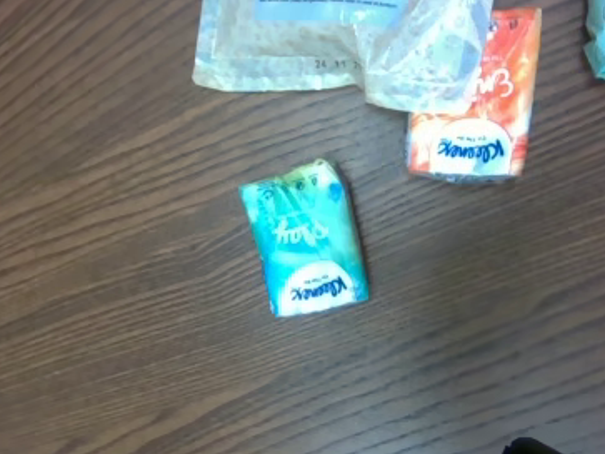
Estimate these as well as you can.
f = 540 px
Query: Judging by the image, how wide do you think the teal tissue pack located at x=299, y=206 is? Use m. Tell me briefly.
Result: About 0.048 m across.
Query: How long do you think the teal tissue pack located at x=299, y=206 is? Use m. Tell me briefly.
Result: It measures roughly 0.071 m.
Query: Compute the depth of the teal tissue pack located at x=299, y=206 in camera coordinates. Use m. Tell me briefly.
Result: The teal tissue pack located at x=299, y=206 sits about 0.268 m away.
